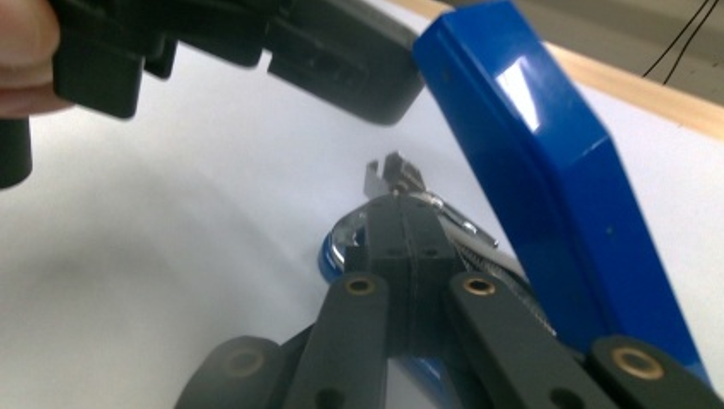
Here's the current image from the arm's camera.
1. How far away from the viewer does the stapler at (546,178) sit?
3.0 inches.
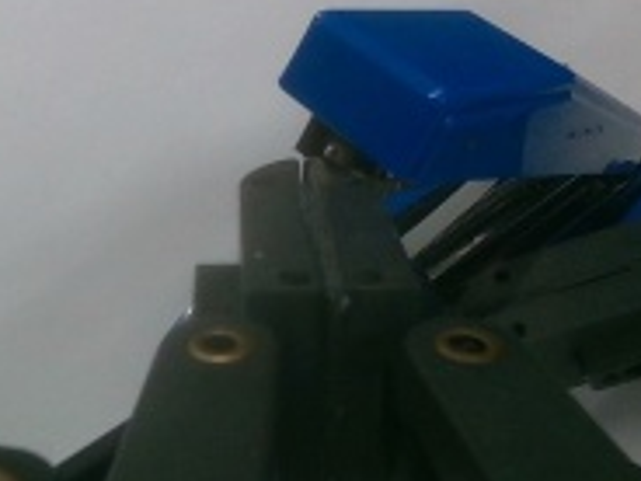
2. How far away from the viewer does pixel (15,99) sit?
8.1 inches.
